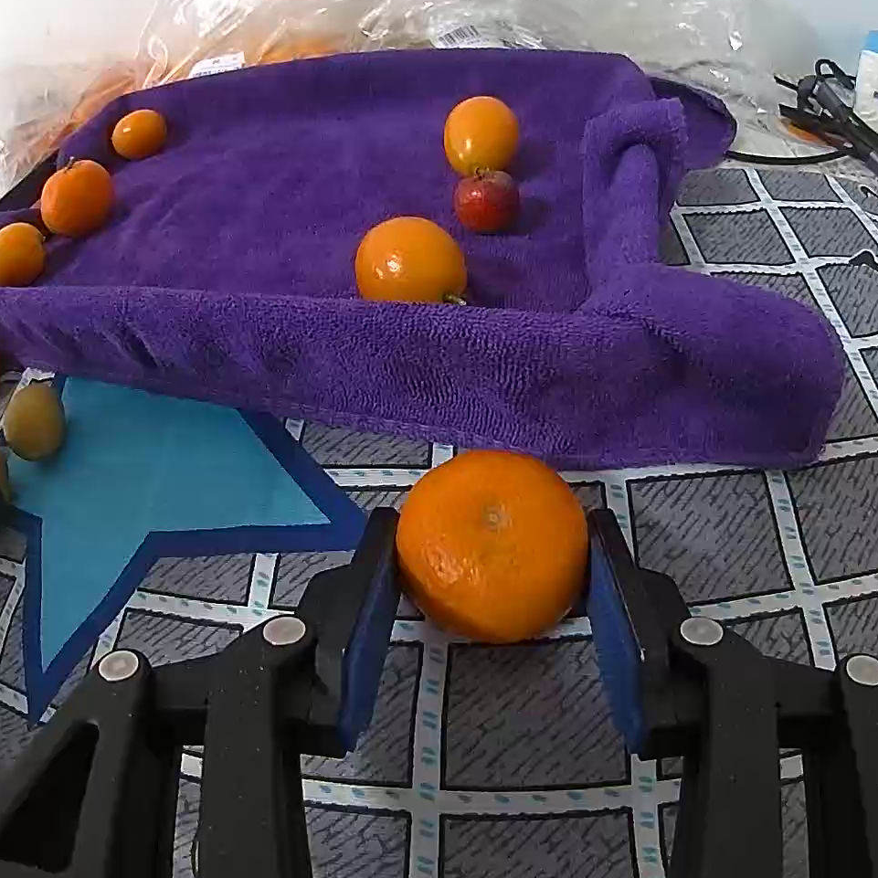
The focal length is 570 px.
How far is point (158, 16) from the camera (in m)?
0.303
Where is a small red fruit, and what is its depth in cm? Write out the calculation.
Position in the image: (487, 201)
Edge pixels: (455, 211), (518, 197)
Size in pixels = √((518 − 455)² + (211 − 197)²) = 65 px
Real size ≈ 2.2 cm
Depth = focal length × real size / size in pixels = 570 × 2.2 / 65 = 19.3 cm
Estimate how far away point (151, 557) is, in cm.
12.5
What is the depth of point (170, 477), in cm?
14.0
